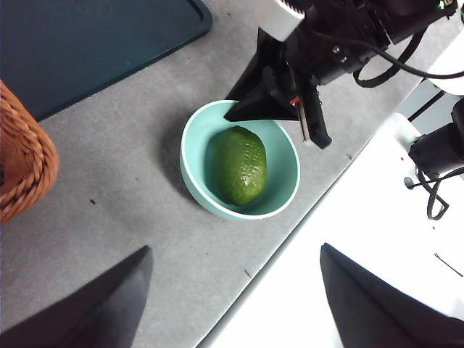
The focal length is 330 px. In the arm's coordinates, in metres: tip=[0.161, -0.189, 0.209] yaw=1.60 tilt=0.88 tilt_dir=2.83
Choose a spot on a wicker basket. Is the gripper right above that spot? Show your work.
Wicker basket: at (22, 160)
Spot straight below the gripper: (155, 299)
Offset right in the picture ≈ -0.112 m
Offset up in the picture ≈ 0.084 m
Picture right, in the arm's axes = (cos(yaw), sin(yaw)) = (cos(1.60), sin(1.60)) = (-0.029, 1.000)
Picture up, in the arm's axes = (-sin(yaw), cos(yaw)) = (-1.000, -0.029)
Move = offset right × picture right + offset up × picture up = -0.112 × (-0.029, 1.000) + 0.084 × (-1.000, -0.029) = (-0.081, -0.114) m
Goal = tip + move = (0.161, -0.189) + (-0.081, -0.114) = (0.080, -0.303) m
Length of the move = √((-0.081)² + (-0.114)²) = 0.140 m
Lined up (within 0.02 m)? 0.140 ≥ 0.02, so no
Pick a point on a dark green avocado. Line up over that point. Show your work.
Dark green avocado: at (239, 165)
Spot straight below the gripper: (155, 299)
Offset right in the picture ≈ 0.057 m
Offset up in the picture ≈ 0.116 m
Picture right, in the arm's axes = (cos(yaw), sin(yaw)) = (cos(1.60), sin(1.60)) = (-0.029, 1.000)
Picture up, in the arm's axes = (-sin(yaw), cos(yaw)) = (-1.000, -0.029)
Move = offset right × picture right + offset up × picture up = 0.057 × (-0.029, 1.000) + 0.116 × (-1.000, -0.029) = (-0.118, 0.054) m
Goal = tip + move = (0.161, -0.189) + (-0.118, 0.054) = (0.043, -0.135) m
Length of the move = √((-0.118)² + 0.054²) = 0.130 m
Lined up before moving (within 0.02 m)? 0.130 ≥ 0.02, so no
